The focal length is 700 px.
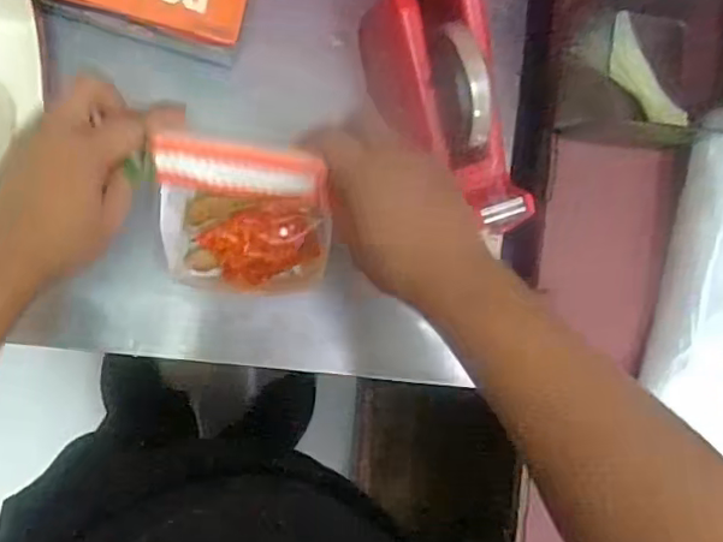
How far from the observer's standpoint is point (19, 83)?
0.544 m

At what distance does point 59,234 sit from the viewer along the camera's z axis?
15.41 inches

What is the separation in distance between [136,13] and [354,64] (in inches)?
6.87

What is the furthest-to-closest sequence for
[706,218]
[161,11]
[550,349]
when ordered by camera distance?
[706,218] > [161,11] > [550,349]

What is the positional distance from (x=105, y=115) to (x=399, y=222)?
18.9 cm

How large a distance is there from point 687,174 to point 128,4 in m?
0.439

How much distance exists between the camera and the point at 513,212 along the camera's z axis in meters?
0.500

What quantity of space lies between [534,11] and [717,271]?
0.822 ft

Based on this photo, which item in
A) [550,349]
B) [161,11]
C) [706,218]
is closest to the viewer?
[550,349]

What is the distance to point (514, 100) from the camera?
0.607 m

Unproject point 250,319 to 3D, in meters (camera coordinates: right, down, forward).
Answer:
(-0.091, 0.039, 0.563)

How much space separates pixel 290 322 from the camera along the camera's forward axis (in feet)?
1.866

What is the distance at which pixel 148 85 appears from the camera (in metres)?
0.540

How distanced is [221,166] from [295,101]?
6.62 inches

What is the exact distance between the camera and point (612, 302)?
0.610m

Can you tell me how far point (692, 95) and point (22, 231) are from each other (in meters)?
0.510

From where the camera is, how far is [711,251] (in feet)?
1.815

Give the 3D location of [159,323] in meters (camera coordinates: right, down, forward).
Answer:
(-0.161, 0.042, 0.540)

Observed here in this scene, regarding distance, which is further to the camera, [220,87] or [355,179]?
[220,87]

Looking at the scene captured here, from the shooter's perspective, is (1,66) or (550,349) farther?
(1,66)

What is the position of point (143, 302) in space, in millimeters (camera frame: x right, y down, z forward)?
(-173, 25, 538)

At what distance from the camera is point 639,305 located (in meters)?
0.594

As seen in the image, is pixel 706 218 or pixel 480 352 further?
pixel 706 218
